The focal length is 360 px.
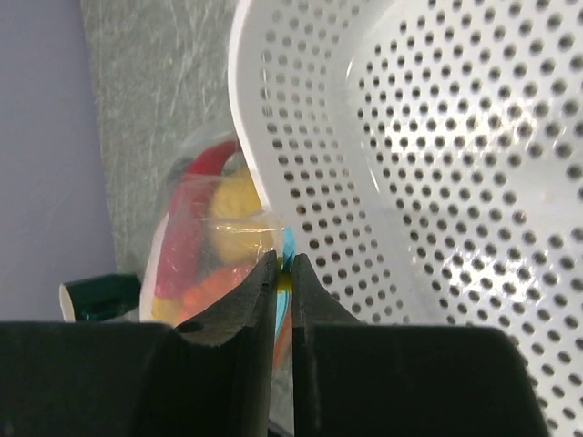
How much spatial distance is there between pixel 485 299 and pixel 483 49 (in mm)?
146

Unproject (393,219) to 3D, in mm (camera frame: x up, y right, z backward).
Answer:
(-2, 67, -252)

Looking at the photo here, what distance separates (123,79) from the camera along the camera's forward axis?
564 mm

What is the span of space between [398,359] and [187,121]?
0.456 metres

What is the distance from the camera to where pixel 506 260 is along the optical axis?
20.5 centimetres

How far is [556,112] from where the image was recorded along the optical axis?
0.588 ft

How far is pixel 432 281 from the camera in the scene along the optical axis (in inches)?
9.43

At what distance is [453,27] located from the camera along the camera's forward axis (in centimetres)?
20.7

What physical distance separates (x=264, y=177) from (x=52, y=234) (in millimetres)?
633

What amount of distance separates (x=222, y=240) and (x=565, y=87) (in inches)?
7.88

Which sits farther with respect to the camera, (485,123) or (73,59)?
(73,59)

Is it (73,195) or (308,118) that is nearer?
(308,118)

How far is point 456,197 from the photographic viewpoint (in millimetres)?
220

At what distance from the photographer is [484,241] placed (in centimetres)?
21.3

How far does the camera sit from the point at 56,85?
2.184 ft

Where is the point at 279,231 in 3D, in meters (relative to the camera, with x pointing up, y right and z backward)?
(-0.009, -0.011, -0.206)

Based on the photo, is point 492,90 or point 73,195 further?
point 73,195

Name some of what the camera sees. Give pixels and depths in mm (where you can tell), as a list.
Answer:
- zipper (286, 240)
- basket (437, 183): 227 mm
- mug (91, 299): 576 mm
- bag (204, 241): 228 mm
